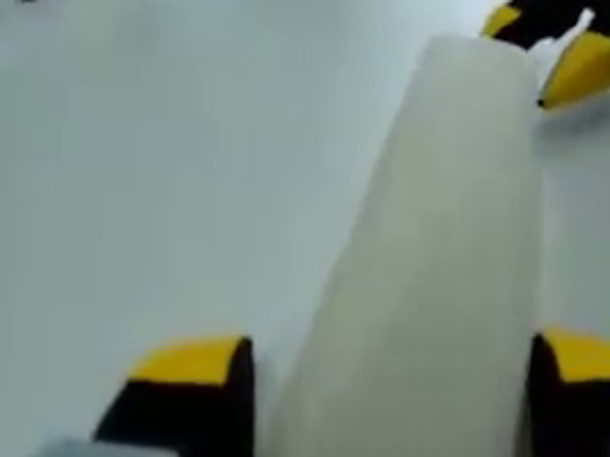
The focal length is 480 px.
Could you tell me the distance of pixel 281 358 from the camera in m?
0.144

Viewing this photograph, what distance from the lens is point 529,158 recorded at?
154 mm

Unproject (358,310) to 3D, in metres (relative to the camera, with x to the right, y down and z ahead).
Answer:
(0.012, 0.020, 0.114)

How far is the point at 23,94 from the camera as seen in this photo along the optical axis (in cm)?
24.7

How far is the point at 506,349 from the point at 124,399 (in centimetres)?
8.7

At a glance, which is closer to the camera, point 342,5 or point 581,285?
point 581,285

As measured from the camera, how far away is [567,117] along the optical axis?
0.228 m

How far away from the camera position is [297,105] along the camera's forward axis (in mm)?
235

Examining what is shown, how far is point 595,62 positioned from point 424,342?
0.174m

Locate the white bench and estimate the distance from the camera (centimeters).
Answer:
(42, 183), 19.5 centimeters

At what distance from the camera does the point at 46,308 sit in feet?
0.500

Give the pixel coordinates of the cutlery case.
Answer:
(406, 342)

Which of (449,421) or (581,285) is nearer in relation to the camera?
(449,421)

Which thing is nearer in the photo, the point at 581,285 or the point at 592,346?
the point at 592,346

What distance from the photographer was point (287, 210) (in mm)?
187

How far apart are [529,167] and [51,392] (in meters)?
0.177

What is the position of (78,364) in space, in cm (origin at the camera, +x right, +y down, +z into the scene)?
(-7.4, 4.7, 13.9)

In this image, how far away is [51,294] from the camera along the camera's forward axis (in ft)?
0.514

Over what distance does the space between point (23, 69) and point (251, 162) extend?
193mm
